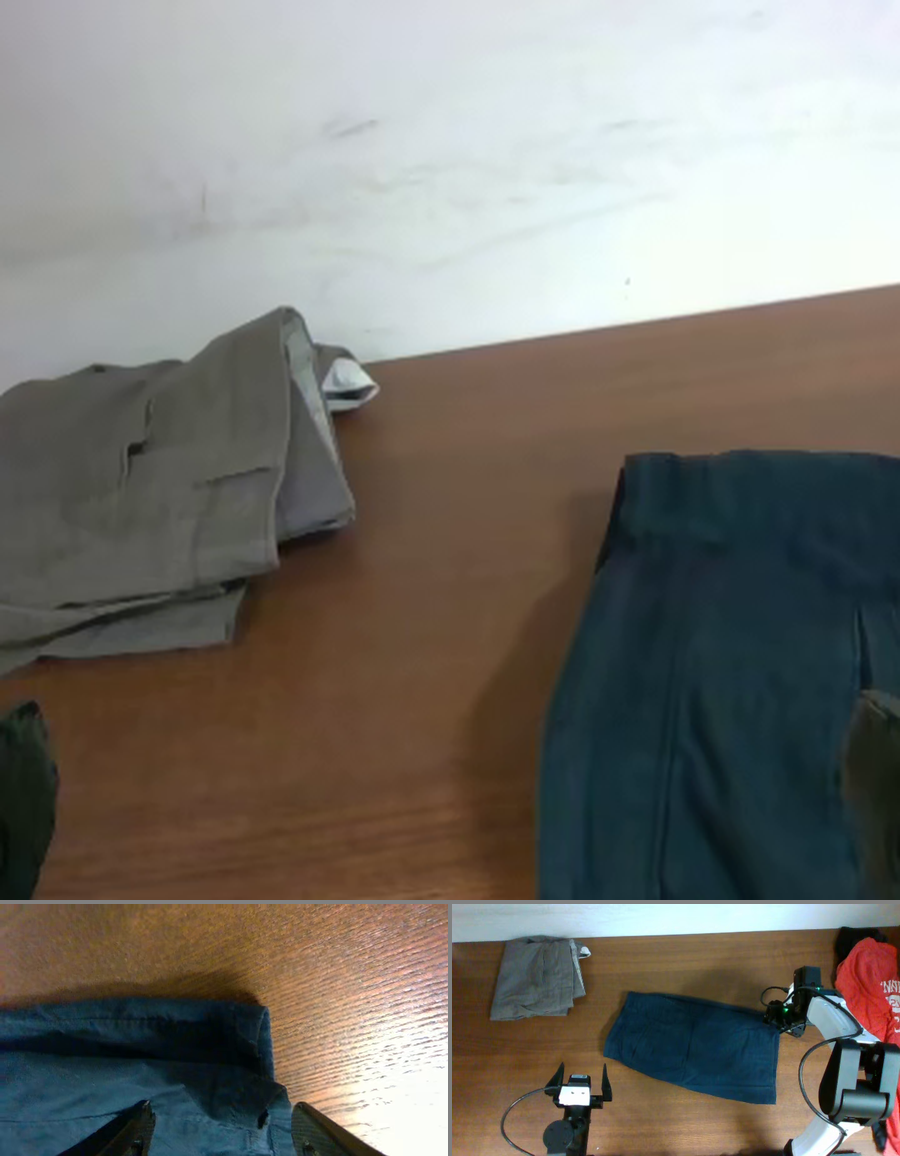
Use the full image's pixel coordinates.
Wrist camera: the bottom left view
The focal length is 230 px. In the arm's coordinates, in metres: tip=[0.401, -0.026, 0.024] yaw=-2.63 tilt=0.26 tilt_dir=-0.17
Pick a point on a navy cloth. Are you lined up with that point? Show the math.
Navy cloth: pixel (140, 1065)
Where the gripper would land: (223, 1107)
Error right in the picture ≈ -0.048 m
Error up in the picture ≈ 0.009 m
Picture right, in the arm's axes = (cos(yaw), sin(yaw)) = (cos(-2.63), sin(-2.63)) = (-0.872, -0.490)
Picture up, in the arm's axes = (-sin(yaw), cos(yaw)) = (0.490, -0.872)
Move = error right × picture right + error up × picture up = -0.048 × (-0.872, -0.490) + 0.009 × (0.490, -0.872) = (0.046, 0.016) m
New position = tip + move = (0.401, -0.026) + (0.046, 0.016) = (0.447, -0.010) m
Distance to move = √(0.046² + 0.016²) = 0.049 m
Lined up (within 0.02 m)? 0.049 ≥ 0.02, so no
